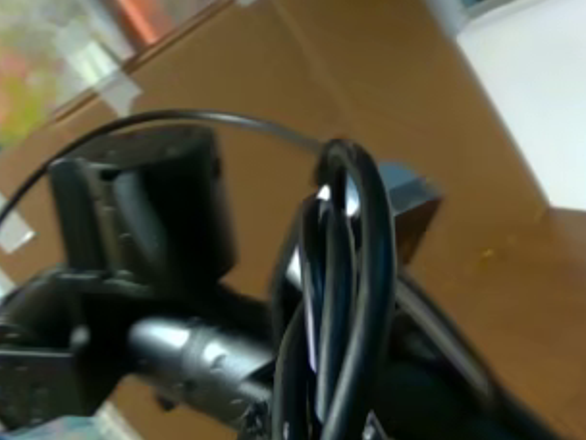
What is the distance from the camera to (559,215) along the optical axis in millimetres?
1085

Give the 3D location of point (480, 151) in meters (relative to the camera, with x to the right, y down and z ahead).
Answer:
(0.327, -0.119, 1.089)

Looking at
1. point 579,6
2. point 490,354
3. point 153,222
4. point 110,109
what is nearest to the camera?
point 153,222

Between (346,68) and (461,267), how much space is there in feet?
1.312

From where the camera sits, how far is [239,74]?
0.989m

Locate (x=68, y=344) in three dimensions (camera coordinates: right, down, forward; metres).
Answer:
(-0.100, 0.056, 0.278)

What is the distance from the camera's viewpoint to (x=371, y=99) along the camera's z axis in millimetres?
1038

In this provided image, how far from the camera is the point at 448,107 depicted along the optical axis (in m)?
1.068

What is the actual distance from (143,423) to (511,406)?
2.968 feet

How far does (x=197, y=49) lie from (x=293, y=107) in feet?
0.572

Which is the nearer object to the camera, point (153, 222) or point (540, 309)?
point (153, 222)

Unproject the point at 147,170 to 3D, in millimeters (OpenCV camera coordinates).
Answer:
(-56, -19, 241)

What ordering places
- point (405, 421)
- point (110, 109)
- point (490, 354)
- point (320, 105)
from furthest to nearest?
point (320, 105)
point (110, 109)
point (490, 354)
point (405, 421)

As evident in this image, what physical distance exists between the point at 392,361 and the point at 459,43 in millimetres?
941

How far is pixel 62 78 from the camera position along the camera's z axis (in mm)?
937

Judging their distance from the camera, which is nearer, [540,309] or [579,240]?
[540,309]

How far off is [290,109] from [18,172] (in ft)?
1.391

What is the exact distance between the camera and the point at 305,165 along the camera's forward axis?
3.364ft

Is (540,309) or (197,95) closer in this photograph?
(540,309)

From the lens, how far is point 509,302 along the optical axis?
0.937 metres

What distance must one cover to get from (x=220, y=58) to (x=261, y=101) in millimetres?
90

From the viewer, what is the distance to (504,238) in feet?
3.659

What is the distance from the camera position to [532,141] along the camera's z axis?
1056mm
